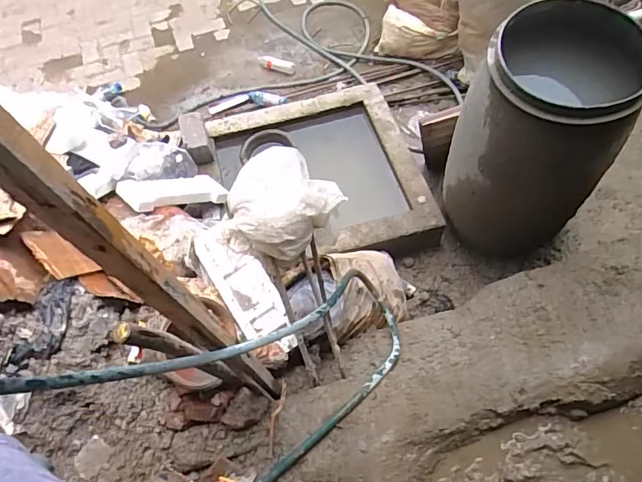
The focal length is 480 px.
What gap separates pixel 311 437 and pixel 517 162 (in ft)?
3.16

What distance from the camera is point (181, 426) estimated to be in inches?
51.01

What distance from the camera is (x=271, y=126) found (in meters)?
2.18

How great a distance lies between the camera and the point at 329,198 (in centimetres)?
105.9

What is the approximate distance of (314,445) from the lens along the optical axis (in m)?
1.23

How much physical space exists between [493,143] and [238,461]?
114.4cm

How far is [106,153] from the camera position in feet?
5.55

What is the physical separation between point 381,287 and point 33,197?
127.4cm

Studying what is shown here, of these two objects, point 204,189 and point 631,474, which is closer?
point 631,474

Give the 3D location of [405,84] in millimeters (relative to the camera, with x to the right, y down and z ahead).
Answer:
(443, -823, 2500)

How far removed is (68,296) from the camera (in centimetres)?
131.9

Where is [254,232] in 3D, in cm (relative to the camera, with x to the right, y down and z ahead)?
(-14.3, -1.9, 101.9)

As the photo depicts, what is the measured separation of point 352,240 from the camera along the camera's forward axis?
73.62 inches

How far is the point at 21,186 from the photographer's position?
0.50 metres

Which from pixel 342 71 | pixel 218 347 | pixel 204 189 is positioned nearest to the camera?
pixel 218 347

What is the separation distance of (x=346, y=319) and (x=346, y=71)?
160.4cm

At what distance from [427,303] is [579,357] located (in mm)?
700

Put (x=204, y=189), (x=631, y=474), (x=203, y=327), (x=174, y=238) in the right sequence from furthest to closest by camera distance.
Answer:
(x=204, y=189) → (x=174, y=238) → (x=631, y=474) → (x=203, y=327)

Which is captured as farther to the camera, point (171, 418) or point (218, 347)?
point (171, 418)

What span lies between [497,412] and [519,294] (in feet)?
1.40

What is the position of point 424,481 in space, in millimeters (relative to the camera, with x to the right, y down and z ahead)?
(255, 593, 1178)

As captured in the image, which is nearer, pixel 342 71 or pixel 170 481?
pixel 170 481

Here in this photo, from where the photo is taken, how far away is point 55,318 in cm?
128.4
